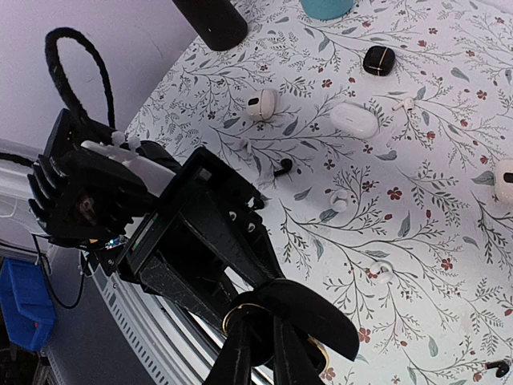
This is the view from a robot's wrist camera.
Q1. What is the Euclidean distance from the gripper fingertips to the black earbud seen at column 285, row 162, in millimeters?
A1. 292 millimeters

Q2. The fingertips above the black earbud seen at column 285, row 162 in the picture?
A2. No

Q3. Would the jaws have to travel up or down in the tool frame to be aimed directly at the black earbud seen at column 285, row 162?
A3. Down

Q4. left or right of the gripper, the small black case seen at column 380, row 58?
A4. Right

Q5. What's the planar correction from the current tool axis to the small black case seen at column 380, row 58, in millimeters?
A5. 176 millimeters to the right / 118 millimeters up

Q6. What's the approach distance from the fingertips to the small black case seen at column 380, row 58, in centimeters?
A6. 31.9 centimeters

